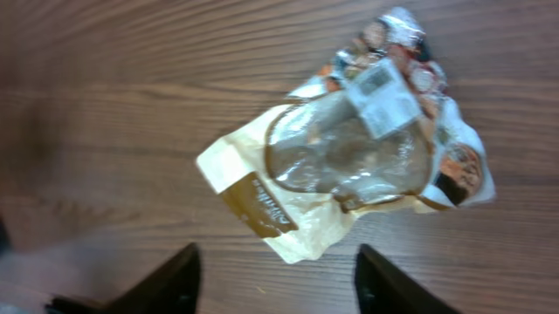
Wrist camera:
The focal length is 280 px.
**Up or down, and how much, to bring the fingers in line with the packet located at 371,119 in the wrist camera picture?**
0.007 m up

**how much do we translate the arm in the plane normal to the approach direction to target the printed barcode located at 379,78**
0.076 m to the right, 0.036 m up

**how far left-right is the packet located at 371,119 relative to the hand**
0.072 m to the right

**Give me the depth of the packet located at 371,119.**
0.217 m

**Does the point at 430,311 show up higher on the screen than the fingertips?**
No

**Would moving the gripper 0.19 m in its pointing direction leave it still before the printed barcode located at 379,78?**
No

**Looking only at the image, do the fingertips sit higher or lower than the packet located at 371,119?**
Lower

